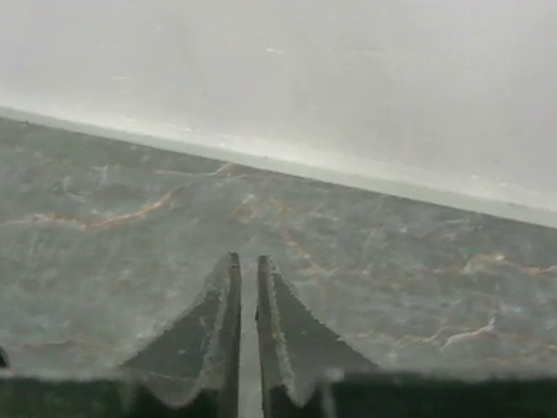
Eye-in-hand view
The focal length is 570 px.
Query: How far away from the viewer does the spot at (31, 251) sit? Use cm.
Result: Approximately 46.4 centimeters.
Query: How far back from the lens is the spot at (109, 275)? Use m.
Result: Approximately 0.442 meters.
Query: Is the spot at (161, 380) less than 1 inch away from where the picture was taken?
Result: No.
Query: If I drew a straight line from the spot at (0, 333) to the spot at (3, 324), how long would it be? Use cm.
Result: Approximately 0.7 centimeters.
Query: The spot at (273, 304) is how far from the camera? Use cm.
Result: Approximately 10.8 centimeters.
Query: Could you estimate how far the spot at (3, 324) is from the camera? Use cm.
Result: Approximately 41.4 centimeters.
